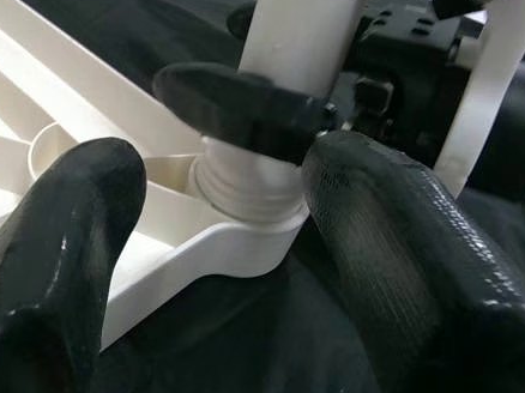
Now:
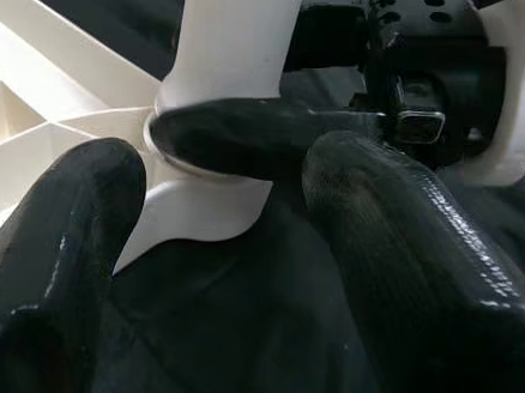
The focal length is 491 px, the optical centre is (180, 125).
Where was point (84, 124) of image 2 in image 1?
hidden
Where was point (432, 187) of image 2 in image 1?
on the gripper
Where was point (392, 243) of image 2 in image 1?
on the gripper
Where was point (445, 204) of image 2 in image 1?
on the gripper
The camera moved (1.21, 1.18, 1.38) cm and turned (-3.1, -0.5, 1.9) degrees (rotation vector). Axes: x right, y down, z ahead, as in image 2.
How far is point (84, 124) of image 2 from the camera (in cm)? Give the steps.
In image 1: hidden, so can't triangulate
Estimated depth ≈ 17.0 cm
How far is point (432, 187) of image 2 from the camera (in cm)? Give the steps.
In image 1: it moves with the camera, so can't triangulate
Estimated depth ≈ 7.1 cm
